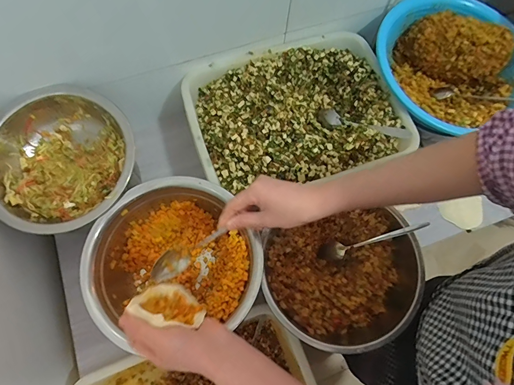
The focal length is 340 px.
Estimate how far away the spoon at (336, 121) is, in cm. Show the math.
Opposite edges: (319, 117), (410, 131)
Physical size across the line of sight ≈ 17.2 cm
Size in the image = √((410 - 319)² + (131 - 117)²) = 92 px
Depth = focal length · physical size / size in the image = 340 · 17.2 / 92 = 63.6 cm
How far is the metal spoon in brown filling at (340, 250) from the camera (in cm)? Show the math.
Opposite edges: (320, 247), (427, 226)
Physical size across the line of sight ≈ 19.5 cm
Size in the image = √((427 - 320)² + (247 - 226)²) = 109 px
Depth = focal length · physical size / size in the image = 340 · 19.5 / 109 = 60.8 cm
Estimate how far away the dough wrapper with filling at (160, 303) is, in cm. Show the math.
Opposite edges: (124, 308), (206, 312)
Physical size across the line of sight ≈ 10.8 cm
Size in the image = √((206 - 124)² + (312 - 308)²) = 82 px
Depth = focal length · physical size / size in the image = 340 · 10.8 / 82 = 44.8 cm
